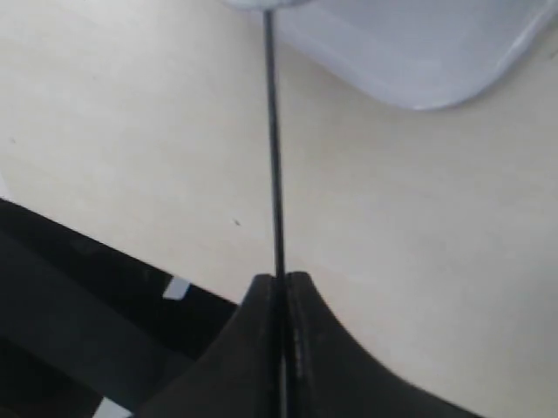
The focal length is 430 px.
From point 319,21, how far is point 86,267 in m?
0.214

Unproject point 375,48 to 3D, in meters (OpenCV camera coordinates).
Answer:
(0.036, -0.053, 0.160)

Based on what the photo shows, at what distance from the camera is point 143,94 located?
20.3 cm

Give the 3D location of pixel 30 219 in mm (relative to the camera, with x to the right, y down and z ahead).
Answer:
(-148, 18, 260)

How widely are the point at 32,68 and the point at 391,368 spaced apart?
0.763ft

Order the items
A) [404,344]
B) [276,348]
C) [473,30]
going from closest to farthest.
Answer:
[276,348]
[473,30]
[404,344]

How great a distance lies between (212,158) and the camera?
202mm

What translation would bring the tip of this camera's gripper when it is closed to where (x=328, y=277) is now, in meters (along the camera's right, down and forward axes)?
(0.022, 0.008, 0.084)

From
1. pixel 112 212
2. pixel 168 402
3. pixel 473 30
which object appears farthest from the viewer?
pixel 112 212

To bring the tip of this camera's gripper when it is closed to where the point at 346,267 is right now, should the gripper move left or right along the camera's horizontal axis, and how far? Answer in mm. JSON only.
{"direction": "right", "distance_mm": 30}

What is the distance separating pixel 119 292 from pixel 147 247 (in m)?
0.084

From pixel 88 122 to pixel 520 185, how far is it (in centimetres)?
19.8

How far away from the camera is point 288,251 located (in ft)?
0.678

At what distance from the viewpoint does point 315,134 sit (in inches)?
7.15

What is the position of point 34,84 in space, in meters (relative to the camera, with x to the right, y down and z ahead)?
(-0.124, -0.055, 0.222)

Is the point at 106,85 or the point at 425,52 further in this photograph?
the point at 106,85

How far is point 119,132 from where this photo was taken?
0.215m

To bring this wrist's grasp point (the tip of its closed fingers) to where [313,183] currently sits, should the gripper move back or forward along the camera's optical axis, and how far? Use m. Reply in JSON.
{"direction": "forward", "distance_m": 0.070}

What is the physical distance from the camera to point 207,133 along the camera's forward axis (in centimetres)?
19.9

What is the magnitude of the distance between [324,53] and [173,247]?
0.421 feet

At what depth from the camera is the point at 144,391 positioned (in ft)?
1.176

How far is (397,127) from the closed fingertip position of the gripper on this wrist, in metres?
0.089

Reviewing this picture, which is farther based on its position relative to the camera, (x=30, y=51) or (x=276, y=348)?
(x=30, y=51)

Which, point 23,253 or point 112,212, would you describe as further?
point 23,253

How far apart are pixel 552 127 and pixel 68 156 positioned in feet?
0.730

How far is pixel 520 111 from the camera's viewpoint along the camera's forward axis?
0.153 meters

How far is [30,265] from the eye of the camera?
0.904 feet
